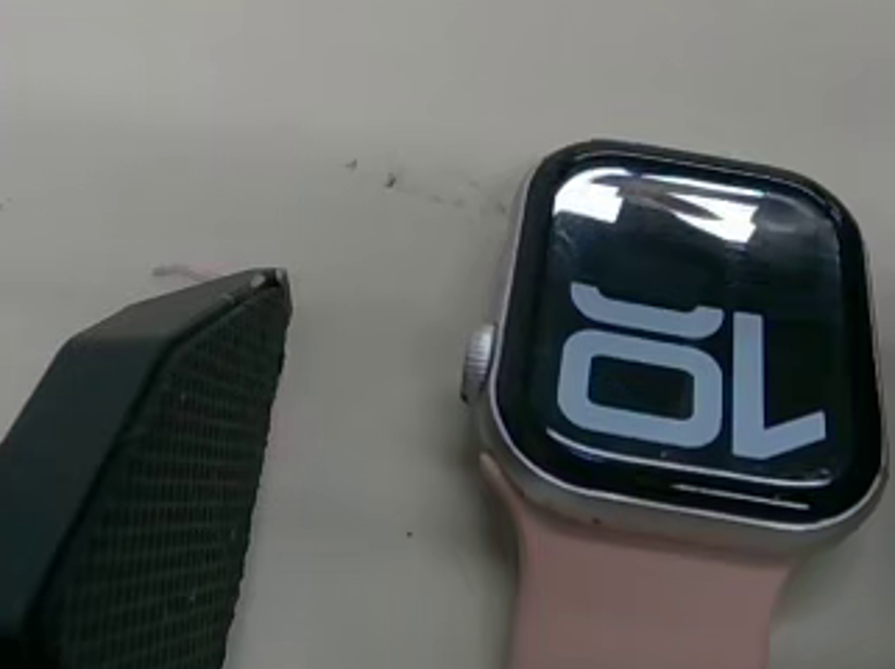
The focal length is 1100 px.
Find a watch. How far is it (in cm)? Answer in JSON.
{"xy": [673, 391], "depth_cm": 9.3}
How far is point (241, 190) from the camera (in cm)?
11.4
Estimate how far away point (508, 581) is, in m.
0.096
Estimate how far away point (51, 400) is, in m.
0.069
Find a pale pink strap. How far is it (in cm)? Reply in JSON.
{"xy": [642, 639], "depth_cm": 8.8}
